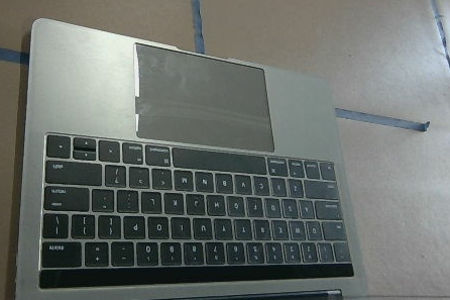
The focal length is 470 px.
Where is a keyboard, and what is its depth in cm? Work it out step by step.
Position in the image: (137, 213)
Endpoints: (191, 148), (196, 281)
Apparent size = √((196 - 191)² + (281 - 148)²) = 133 px
True size ≈ 10.4 cm
Depth = focal length · true size / apparent size = 470 · 10.4 / 133 = 36.8 cm
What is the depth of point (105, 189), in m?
0.343
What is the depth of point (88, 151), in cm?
34.7
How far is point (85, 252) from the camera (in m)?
0.321
